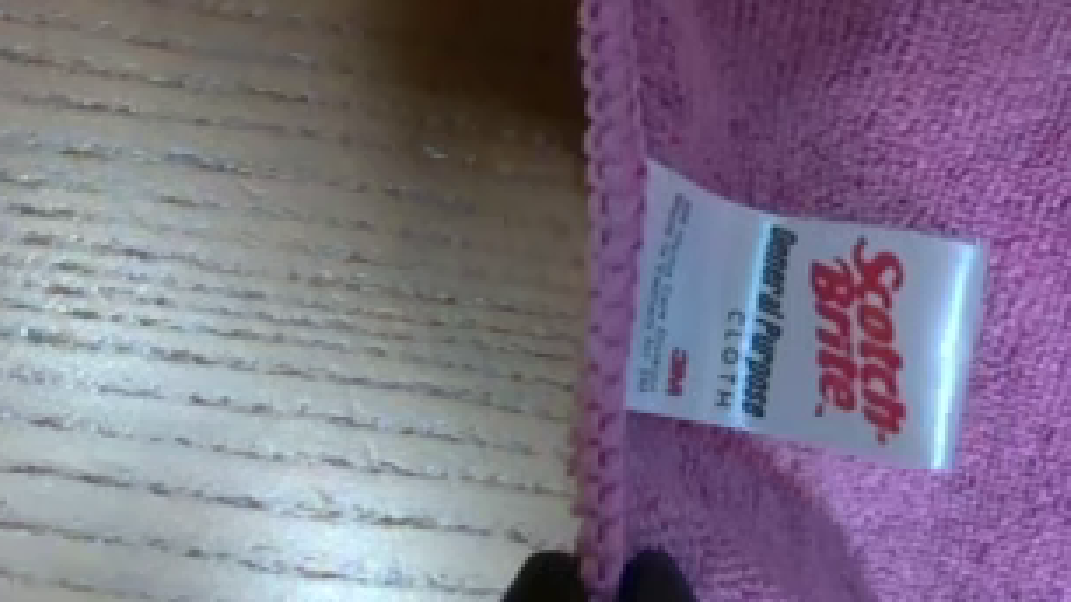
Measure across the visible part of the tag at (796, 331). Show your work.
True size: about 2.6 cm
Edge pixels: (775, 435), (819, 223)
Apparent size = sqrt((819 - 775)^2 + (435 - 223)^2) = 217 px
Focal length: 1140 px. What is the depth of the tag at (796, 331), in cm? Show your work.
Depth = focal length * true size / apparent size = 1140 * 2.6 / 217 = 13.7 cm
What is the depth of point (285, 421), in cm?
13.9
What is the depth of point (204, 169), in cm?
13.0
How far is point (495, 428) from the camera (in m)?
0.143
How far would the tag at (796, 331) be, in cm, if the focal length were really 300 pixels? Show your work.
Depth = focal length * true size / apparent size = 300 * 2.6 / 217 = 3.6 cm
